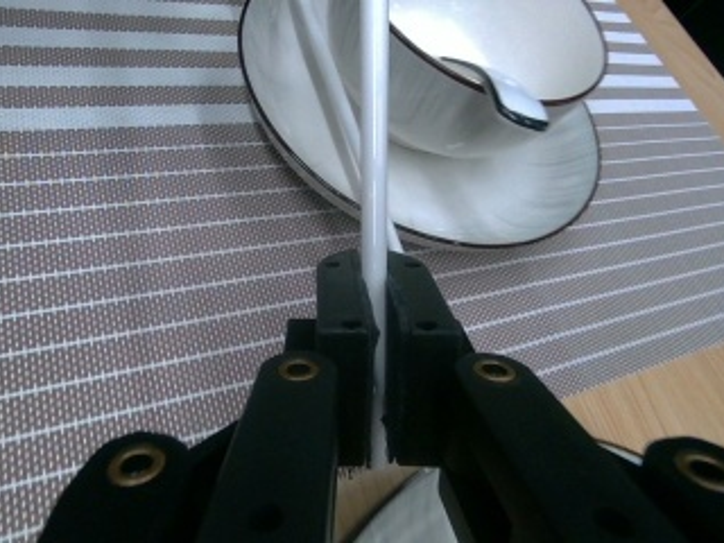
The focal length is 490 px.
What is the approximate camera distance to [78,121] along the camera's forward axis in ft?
0.608

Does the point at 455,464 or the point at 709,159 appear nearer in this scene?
the point at 455,464

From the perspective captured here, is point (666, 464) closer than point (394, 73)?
Yes

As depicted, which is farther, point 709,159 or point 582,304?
point 709,159

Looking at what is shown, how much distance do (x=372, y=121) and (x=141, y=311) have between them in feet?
0.376

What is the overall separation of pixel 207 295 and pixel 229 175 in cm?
5.5

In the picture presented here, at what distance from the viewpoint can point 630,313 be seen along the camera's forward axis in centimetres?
25.1

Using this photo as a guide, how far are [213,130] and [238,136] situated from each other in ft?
0.036

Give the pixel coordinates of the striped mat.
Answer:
[98, 227]

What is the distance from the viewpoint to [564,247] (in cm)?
25.5

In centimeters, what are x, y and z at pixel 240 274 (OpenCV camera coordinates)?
(-4.6, 0.1, 18.2)

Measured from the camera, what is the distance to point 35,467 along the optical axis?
0.431ft

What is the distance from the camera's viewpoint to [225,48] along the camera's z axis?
0.232m

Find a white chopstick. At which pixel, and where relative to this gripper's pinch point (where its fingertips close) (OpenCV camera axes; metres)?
[374, 145], offset (0.003, -0.028, -0.025)

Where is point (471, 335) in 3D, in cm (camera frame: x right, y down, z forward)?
(4.5, 2.7, 20.9)

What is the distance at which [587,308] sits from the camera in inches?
9.50

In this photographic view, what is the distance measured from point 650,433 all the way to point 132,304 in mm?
218

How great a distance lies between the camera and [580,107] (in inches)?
10.33

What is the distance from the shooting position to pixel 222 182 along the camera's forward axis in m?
0.198
